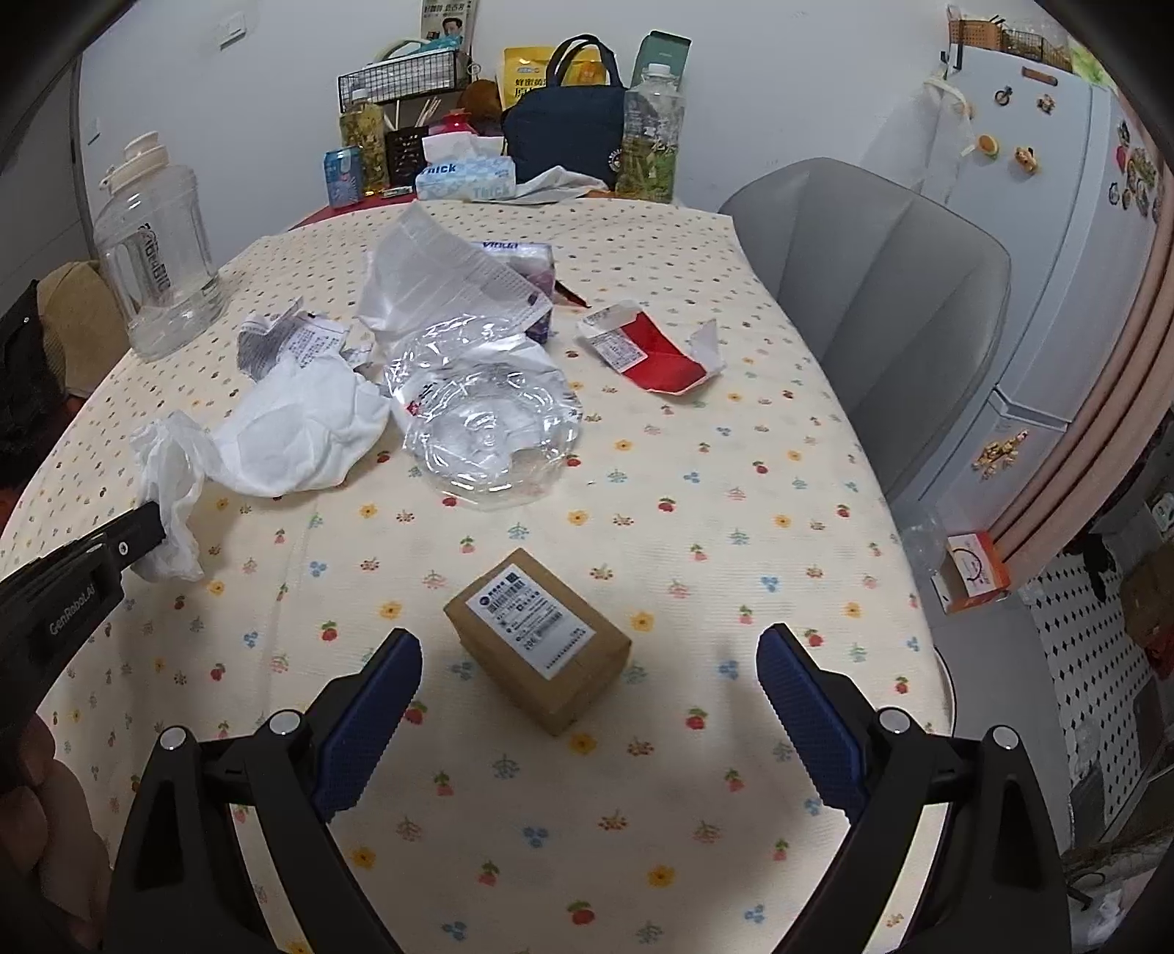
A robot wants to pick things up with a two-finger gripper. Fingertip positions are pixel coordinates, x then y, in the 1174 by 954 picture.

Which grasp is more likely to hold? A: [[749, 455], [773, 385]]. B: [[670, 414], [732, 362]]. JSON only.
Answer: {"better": "B", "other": "misses"}

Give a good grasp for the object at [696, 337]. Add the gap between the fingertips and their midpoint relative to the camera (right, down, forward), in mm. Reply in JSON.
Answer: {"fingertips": [[667, 364], [736, 394]], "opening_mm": 42, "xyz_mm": [62, -68, 233]}

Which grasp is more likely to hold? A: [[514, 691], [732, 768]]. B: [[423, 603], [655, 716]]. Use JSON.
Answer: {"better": "B", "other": "finger_hits_object"}

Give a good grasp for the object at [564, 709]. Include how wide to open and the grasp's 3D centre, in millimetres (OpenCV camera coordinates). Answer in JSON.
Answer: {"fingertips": [[473, 707], [597, 600]], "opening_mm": 54, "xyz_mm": [-15, 47, 136]}

